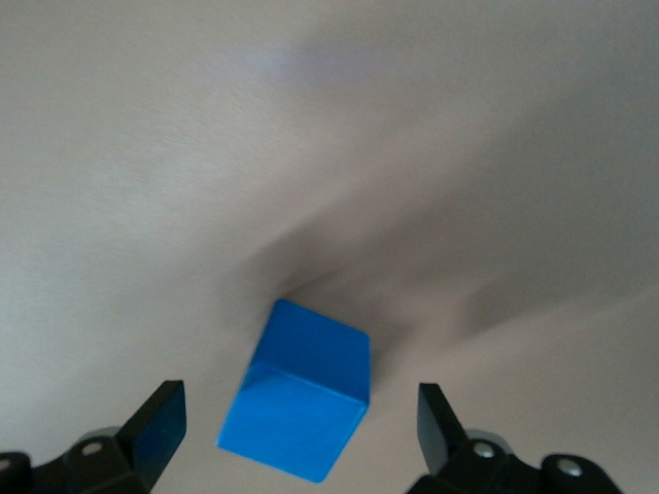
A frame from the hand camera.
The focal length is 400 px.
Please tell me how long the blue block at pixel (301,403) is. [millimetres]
Roughly 66 mm.

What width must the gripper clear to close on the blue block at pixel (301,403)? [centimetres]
Roughly 4.7 cm.

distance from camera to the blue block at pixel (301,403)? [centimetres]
Roughly 15.0 cm.

